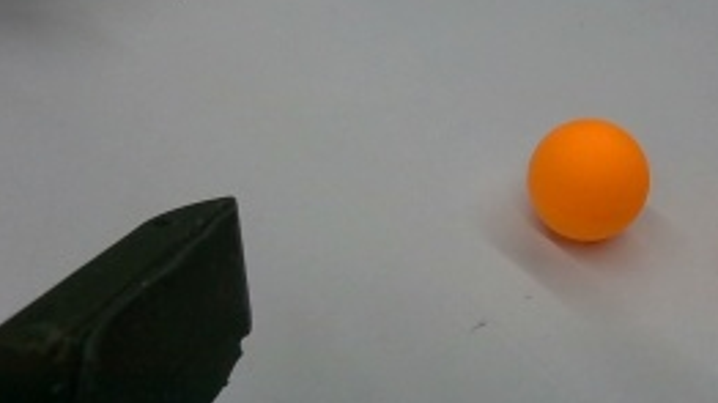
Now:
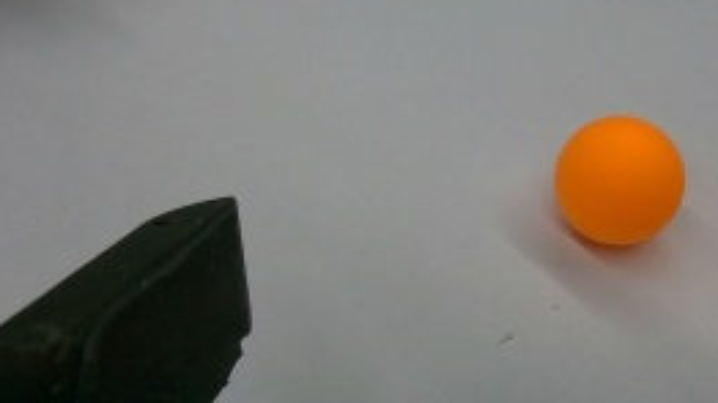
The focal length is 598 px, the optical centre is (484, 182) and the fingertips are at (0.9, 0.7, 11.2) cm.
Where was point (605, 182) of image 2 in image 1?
[575, 180]
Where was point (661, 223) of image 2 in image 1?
[628, 219]
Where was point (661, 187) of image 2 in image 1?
[628, 185]
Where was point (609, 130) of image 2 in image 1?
[579, 131]
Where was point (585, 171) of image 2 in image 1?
[556, 170]
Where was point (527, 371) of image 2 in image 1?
[501, 359]
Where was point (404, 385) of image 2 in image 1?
[385, 375]
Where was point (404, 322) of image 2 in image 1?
[385, 315]
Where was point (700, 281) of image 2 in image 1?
[665, 275]
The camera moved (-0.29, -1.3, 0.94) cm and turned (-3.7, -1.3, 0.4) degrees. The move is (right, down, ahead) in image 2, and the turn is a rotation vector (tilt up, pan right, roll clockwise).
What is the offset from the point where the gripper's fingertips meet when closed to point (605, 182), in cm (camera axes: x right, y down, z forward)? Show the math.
Match in image 1: (575, 180)
Lens distortion: small
Corrected for the turn = (575, 180) rotated by (3.7, 1.3, -0.4) degrees = (589, 141)
Shift in y = 141 - 182 = -41 px
Pixels from centre = 141 - 182 = -41 px
Depth = (focal length * move down - pixels from centre * move ahead) / shift = (598 * (-1.3) - (-41) * 0.94) / (-41) = (-777.4 - (-38.54)) / (-41) = -738.86 / (-41) = 18.0 cm
Right of the camera = (x - centre x) * depth / focal length = (605 - 484) * 18.0 / 598 = 3.6 cm
Down from the camera = (y - centre y) * depth / focal length = (182 - 182) * 18.0 / 598 = 0.0 cm
Offset = (right, down, depth) - fingertips = (3.6, 0.0, 18.0) - (0.9, 0.7, 11.2) = (2.7, -0.7, 6.8) cm
Between the fingers? no
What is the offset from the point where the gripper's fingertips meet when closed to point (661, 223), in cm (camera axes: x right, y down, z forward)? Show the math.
Match in image 1: (628, 219)
Lens distortion: small
Corrected for the turn = (628, 219) rotated by (3.7, 1.3, -0.4) degrees = (642, 179)
Shift in y = 179 - 223 = -44 px
Pixels from centre = 179 - 182 = -3 px
Depth = (focal length * move down - pixels from centre * move ahead) / shift = (598 * (-1.3) - (-3) * 0.94) / (-44) = (-777.4 - (-2.82)) / (-44) = -774.58 / (-44) = 17.6 cm
Right of the camera = (x - centre x) * depth / focal length = (661 - 484) * 17.6 / 598 = 5.2 cm
Down from the camera = (y - centre y) * depth / focal length = (223 - 182) * 17.6 / 598 = 1.2 cm
Offset = (right, down, depth) - fingertips = (5.2, 1.2, 17.6) - (0.9, 0.7, 11.2) = (4.3, 0.5, 6.4) cm
Between the fingers? no
